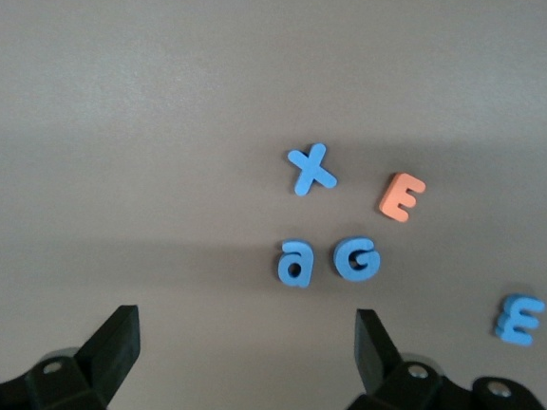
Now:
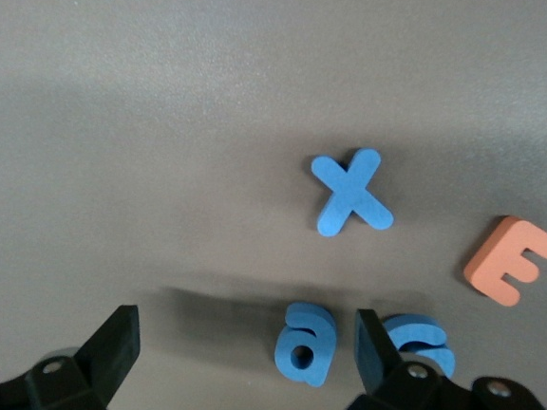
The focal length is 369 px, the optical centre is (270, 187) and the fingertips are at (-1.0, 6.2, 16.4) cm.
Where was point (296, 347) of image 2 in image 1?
[290, 264]
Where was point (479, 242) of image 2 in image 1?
[384, 189]
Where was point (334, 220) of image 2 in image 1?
[304, 186]
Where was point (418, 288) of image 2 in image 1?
[355, 220]
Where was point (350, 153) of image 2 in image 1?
[309, 146]
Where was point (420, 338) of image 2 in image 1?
[359, 247]
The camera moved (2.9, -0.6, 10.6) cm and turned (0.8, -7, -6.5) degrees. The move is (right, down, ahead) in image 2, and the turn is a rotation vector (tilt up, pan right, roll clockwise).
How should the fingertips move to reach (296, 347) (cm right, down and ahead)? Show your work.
In image 1: (290, 264)
Lens distortion: small
Corrected for the turn = (290, 264) rotated by (-0.8, 7, 6.5) degrees = (326, 275)
Disparity in y = 275 - 347 = -72 px
Pixels from centre = 275 - 187 = 88 px
Depth = (focal length * move down - pixels from centre * move ahead) / disparity = (369 * (-0.6) - 88 * 10.6) / (-72) = (-221.4 - 932.8) / (-72) = -1154.2 / (-72) = 16.0 cm
Right of the camera = (x - centre x) * depth / focal length = (296 - 270) * 16.0 / 369 = 1.1 cm
Down from the camera = (y - centre y) * depth / focal length = (347 - 187) * 16.0 / 369 = 6.9 cm
From the fingertips = (right, down, depth) - fingertips = (1.1, 6.9, 16.0) - (-1.0, 6.2, 16.4) = (2.1, 0.7, -0.4) cm
Is that point where the fingertips would close? maybe
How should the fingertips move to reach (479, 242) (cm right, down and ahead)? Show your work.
In image 1: (384, 189)
Lens distortion: small
Corrected for the turn = (384, 189) rotated by (-0.8, 7, 6.5) degrees = (434, 211)
Disparity in x = 434 - 479 = -45 px
Pixels from centre = 434 - 270 = 164 px
Depth = (focal length * move right - pixels from centre * move ahead) / disparity = (369 * 2.9 - 164 * 10.6) / (-45) = (1070.1 - 1738.4) / (-45) = -668.3 / (-45) = 14.9 cm
Right of the camera = (x - centre x) * depth / focal length = (479 - 270) * 14.9 / 369 = 8.4 cm
Down from the camera = (y - centre y) * depth / focal length = (242 - 187) * 14.9 / 369 = 2.2 cm
From the fingertips = (right, down, depth) - fingertips = (8.4, 2.2, 14.9) - (-1.0, 6.2, 16.4) = (9.4, -4.0, -1.5) cm
Is that point where the fingertips would close? no
